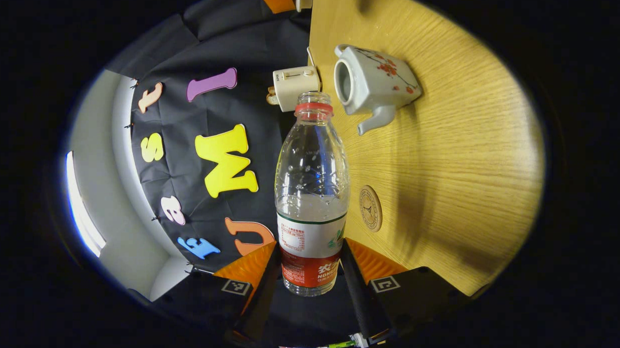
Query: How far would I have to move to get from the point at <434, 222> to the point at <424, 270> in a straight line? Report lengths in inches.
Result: 2.9 inches
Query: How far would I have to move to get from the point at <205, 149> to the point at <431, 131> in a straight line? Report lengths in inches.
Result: 30.5 inches
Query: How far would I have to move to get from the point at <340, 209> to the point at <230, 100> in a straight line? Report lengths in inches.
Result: 28.5 inches
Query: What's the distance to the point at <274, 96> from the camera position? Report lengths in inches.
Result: 18.7 inches
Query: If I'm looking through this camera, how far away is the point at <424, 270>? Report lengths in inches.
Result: 2.4 inches
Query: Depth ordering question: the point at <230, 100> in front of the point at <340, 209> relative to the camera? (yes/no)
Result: no
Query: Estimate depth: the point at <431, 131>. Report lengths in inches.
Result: 4.3 inches
